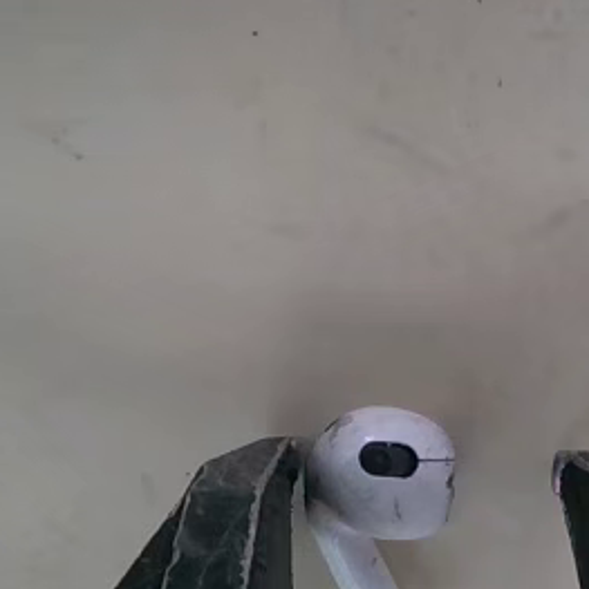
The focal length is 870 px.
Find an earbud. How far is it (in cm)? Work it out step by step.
Position in the image: (381, 462)
Opposite edges: (309, 524), (427, 537)
Apparent size = √((427 - 309)² + (537 - 524)²) = 119 px
True size ≈ 1.5 cm
Distance = focal length × true size / apparent size = 870 × 1.5 / 119 = 11.0 cm
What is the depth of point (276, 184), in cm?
10.2
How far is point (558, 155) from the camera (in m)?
0.10
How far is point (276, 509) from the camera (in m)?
0.08
